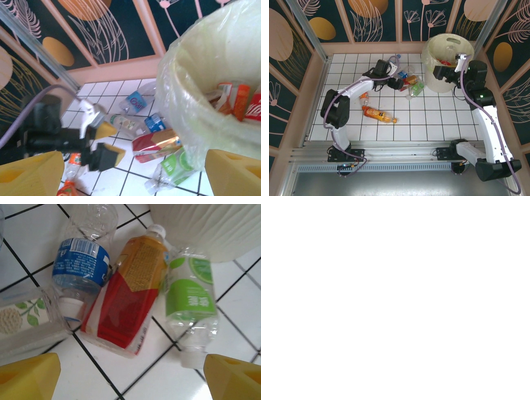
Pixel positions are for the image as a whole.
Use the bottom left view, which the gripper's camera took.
Query: Is the bin near [211, 228] left or right of the robot hand?
Options: left | right
Result: right
Query: Determine the axial distance between the fingertips and the bin near [211, 228].
Options: 244 millimeters | 174 millimeters | 123 millimeters | 344 millimeters
Result: 174 millimeters
Query: In the wrist camera's image, what's the vertical gap between the bin near [211, 228] and the gripper's pointing direction?
Options: 66 millimeters down | 66 millimeters up
Result: 66 millimeters up
